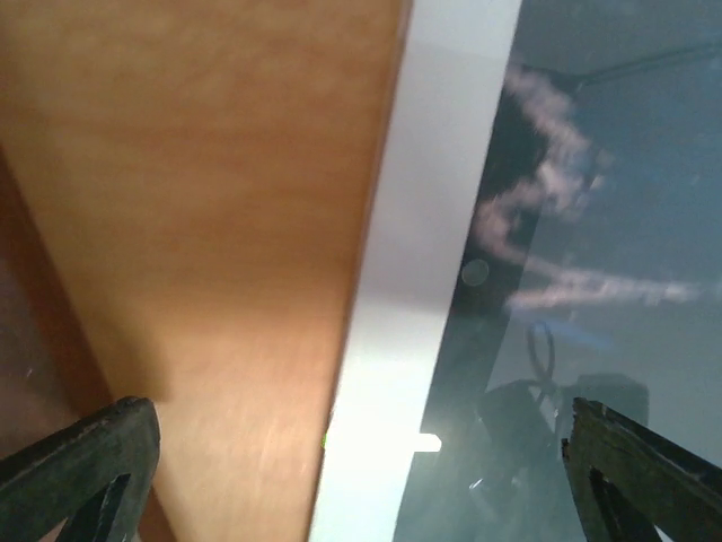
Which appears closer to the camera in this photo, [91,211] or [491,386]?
[91,211]

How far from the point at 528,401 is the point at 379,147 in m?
0.085

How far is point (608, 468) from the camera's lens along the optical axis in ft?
0.252

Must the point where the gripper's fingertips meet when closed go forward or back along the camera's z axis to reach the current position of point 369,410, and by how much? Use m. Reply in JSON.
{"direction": "forward", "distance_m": 0.022}

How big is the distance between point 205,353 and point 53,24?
7.4 cm

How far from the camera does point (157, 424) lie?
0.096 m

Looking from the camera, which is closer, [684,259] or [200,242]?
[200,242]

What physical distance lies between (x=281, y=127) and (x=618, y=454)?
0.090 meters

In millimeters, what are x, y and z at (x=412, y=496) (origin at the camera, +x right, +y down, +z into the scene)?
(16, 66, 127)

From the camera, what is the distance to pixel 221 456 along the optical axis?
112 millimetres

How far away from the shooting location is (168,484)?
110mm

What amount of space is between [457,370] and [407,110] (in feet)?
0.228

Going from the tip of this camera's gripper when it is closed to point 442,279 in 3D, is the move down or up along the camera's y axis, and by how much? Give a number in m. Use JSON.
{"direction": "up", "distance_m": 0.031}

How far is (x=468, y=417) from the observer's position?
0.413 feet

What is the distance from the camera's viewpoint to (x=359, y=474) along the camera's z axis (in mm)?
121

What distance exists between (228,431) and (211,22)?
0.308 ft

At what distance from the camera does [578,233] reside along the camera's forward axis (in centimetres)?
12.1

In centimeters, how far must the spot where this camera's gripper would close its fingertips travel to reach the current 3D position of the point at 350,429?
2.4

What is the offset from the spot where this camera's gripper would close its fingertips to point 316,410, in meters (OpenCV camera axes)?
(-0.011, 0.003, 0.019)

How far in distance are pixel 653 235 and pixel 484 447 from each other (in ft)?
0.259

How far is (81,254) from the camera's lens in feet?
0.308

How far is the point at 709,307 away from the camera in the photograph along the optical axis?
0.138m

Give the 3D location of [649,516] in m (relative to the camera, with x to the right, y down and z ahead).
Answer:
(0.045, 0.038, 0.067)

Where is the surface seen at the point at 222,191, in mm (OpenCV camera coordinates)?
(-30, -17, 98)

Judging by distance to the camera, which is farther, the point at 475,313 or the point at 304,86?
the point at 475,313
